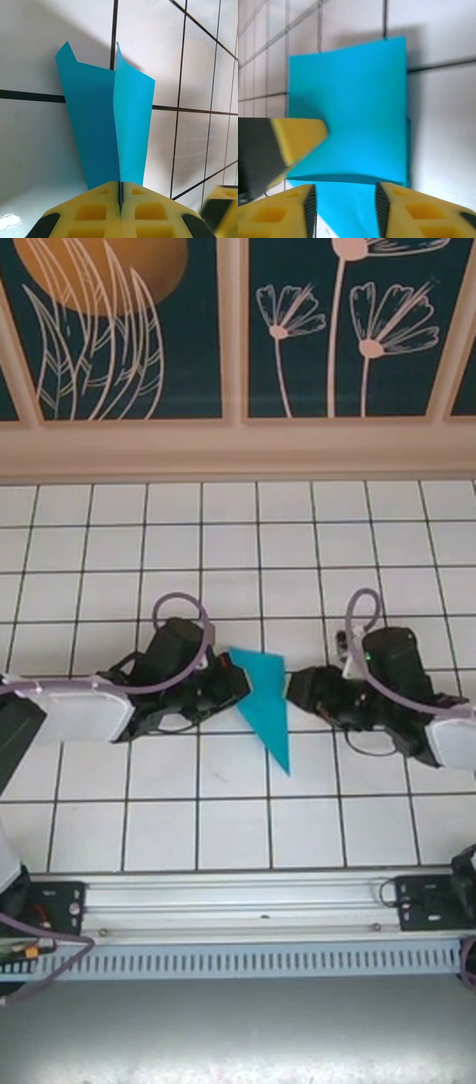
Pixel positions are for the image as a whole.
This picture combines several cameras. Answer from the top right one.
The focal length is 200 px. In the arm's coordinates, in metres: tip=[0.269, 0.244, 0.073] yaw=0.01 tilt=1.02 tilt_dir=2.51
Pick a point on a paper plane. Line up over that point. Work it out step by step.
Paper plane: pixel (352, 104)
Going straight down, the gripper lands at: (421, 174)
Gap right in the picture: about -0.034 m
Gap up in the picture: about 0.050 m
Picture right, in the arm's axes = (cos(yaw), sin(yaw)) = (cos(0.01), sin(0.01)) = (1.000, 0.010)
Picture up, in the arm's axes = (-sin(yaw), cos(yaw)) = (-0.010, 1.000)
Move = gap right * picture right + gap up * picture up = -0.034 * (1.000, 0.010) + 0.050 * (-0.010, 1.000) = (-0.035, 0.050) m
Goal = tip + move = (0.269, 0.244) + (-0.035, 0.050) = (0.234, 0.294) m
Length of the move = sqrt((-0.035)^2 + 0.050^2) = 0.061 m
Lined up before moving (within 0.02 m)? 0.061 >= 0.02, so no
